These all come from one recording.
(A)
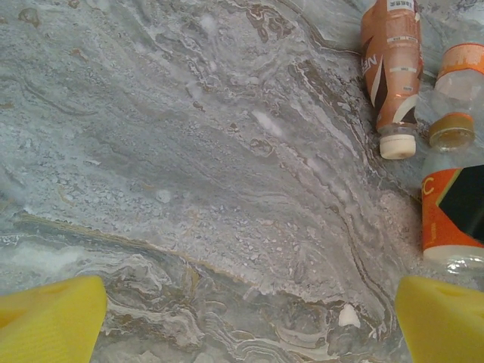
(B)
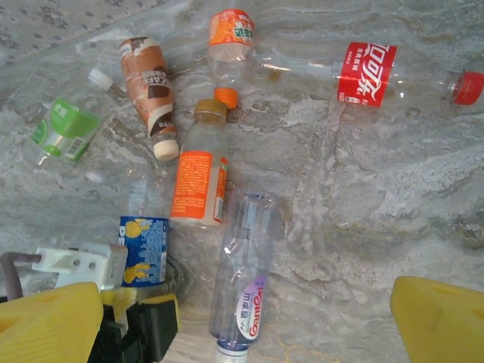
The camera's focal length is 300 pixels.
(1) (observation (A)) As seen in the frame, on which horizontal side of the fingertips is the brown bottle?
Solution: right
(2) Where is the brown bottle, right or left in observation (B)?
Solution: left
